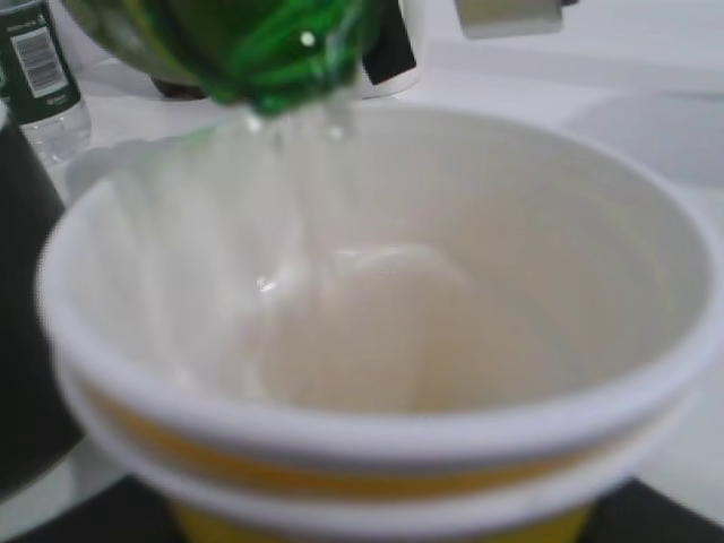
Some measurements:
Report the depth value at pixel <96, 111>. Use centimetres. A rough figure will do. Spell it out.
thirty-six centimetres

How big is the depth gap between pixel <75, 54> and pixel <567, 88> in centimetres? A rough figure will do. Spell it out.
eight centimetres

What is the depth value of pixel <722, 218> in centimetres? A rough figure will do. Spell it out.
twenty-three centimetres

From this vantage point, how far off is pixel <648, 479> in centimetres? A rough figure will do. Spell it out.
fourteen centimetres

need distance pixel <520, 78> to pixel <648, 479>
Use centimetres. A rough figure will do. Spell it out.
twenty-nine centimetres

